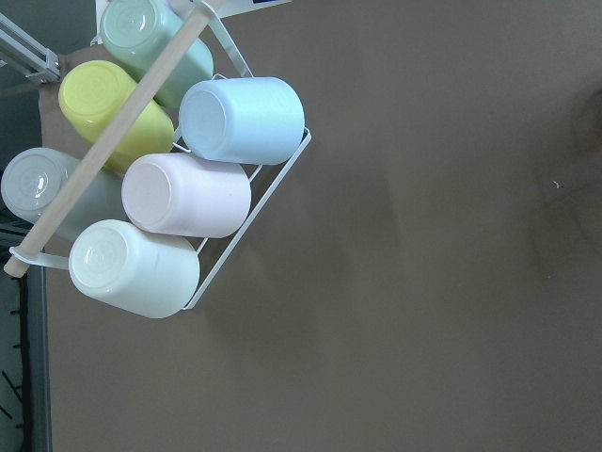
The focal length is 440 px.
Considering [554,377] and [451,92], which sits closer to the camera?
[554,377]

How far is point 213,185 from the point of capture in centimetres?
34.1

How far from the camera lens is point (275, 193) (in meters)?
0.464

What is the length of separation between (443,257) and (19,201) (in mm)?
367

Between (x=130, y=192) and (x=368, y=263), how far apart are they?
232 mm

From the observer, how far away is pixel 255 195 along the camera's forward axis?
466 mm

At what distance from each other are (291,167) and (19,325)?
1153 mm

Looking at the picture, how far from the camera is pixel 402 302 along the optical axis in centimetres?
42.5

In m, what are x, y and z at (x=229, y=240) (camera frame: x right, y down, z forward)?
(-0.076, 0.013, 0.462)

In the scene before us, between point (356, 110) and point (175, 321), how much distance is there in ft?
0.962

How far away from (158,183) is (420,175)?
0.845 feet

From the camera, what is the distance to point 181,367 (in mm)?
451

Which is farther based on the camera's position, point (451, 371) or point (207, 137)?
point (451, 371)

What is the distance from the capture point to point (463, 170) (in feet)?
1.429

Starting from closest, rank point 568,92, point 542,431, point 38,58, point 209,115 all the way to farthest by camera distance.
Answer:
point 209,115, point 542,431, point 568,92, point 38,58

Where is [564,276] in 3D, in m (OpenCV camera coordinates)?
(0.244, 0.044, 0.405)

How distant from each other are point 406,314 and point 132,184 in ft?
0.895

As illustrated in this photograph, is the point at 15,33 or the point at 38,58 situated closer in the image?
the point at 15,33

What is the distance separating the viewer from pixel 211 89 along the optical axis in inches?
12.49

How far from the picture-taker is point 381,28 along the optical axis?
47.5 cm

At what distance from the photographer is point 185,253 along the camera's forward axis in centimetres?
35.9

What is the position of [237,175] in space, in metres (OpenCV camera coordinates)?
(-0.053, -0.044, 0.364)

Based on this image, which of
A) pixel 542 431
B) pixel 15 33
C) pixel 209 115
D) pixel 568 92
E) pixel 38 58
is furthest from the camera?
pixel 38 58
